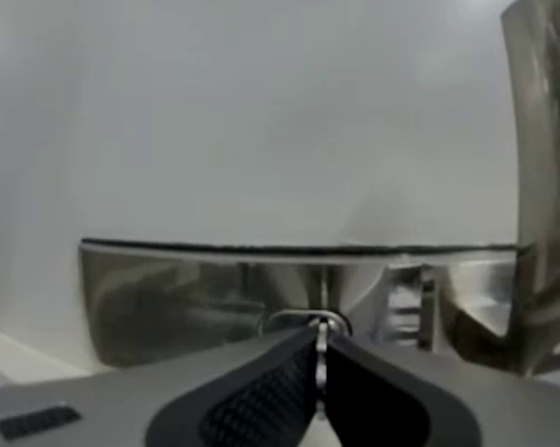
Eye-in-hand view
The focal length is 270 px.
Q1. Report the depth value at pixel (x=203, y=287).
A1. The camera is 135 mm from pixel (x=203, y=287).

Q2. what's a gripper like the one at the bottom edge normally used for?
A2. grasping and holding objects

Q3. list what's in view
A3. shiny metal plate, curved metal piece, pale smooth surface, gripper fingers

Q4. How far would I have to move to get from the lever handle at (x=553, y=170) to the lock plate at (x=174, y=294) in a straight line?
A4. Roughly 149 mm in a straight line.

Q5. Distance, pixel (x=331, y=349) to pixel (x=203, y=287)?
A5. I'd say 68 mm.

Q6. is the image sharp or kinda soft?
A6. soft, a bit blurry

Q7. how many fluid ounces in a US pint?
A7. 16

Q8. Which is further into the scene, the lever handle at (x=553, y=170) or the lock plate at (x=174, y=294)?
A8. My answer is the lock plate.

